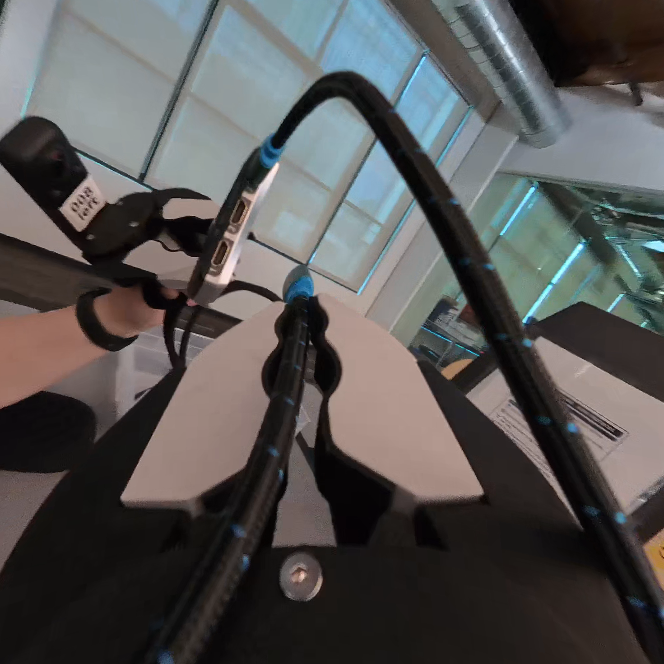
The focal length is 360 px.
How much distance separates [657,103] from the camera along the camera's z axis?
2.65 metres

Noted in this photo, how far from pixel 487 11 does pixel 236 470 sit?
3.15 meters

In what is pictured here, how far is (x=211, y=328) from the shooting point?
9.499ft

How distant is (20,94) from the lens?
6.411 feet

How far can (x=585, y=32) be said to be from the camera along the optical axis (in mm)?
2940

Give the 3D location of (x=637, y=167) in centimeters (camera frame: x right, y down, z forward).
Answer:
(206.6, -114.3, 263.3)

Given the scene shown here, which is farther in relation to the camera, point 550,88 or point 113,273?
point 550,88

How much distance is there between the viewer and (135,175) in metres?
2.46

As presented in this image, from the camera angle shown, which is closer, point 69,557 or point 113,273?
point 69,557

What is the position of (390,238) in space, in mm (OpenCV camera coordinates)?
(558, -966, 3720)

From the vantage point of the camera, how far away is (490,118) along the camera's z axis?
3.53m

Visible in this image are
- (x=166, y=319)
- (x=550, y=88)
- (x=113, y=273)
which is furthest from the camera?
(x=550, y=88)

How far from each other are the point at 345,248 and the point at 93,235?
11.159 feet

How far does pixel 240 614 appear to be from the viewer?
4.7cm

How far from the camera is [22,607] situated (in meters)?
0.05

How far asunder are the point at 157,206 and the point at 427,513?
309 millimetres

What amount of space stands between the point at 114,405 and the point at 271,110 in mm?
2816

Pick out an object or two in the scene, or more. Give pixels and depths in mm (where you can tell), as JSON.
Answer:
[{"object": "braided cable", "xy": [285, 387]}, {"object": "switch", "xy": [234, 237], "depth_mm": 200}]
